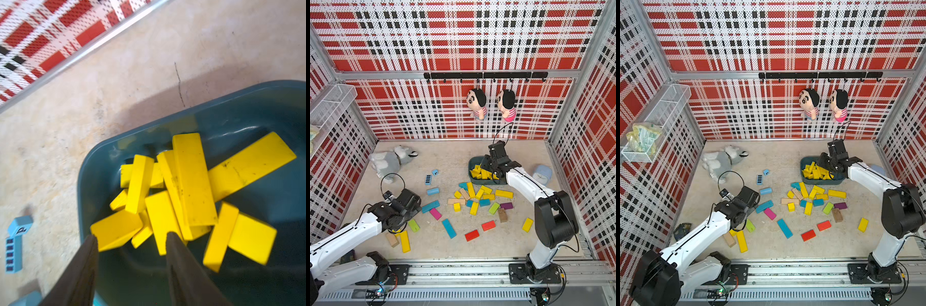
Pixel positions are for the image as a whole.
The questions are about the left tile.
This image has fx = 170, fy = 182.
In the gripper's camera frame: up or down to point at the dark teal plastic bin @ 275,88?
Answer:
up
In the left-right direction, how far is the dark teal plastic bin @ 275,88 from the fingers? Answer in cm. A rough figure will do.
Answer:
11 right
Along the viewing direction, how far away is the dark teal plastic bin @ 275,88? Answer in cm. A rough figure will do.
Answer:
13
